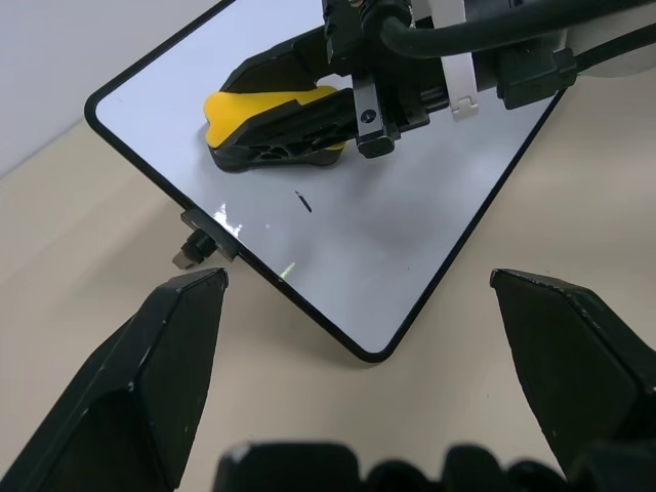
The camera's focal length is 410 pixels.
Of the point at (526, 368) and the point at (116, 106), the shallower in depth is the point at (526, 368).
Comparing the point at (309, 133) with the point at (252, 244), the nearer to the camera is the point at (309, 133).
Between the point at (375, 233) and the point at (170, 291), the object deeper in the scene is the point at (375, 233).
